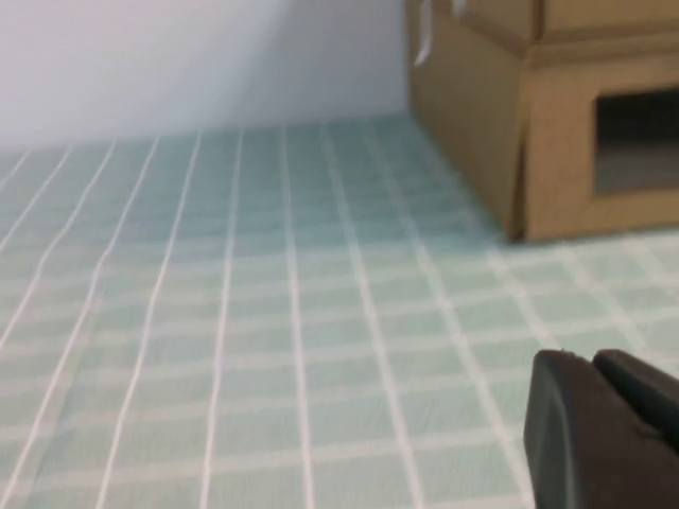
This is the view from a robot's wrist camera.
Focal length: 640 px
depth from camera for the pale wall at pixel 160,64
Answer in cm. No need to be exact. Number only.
68
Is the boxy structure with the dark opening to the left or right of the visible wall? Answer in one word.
Right
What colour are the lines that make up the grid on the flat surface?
White
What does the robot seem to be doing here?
No clear task is visible; the gripper is holding nothing in view and may be moving near the boxy structure.
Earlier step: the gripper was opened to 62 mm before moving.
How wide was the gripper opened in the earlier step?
62 mm
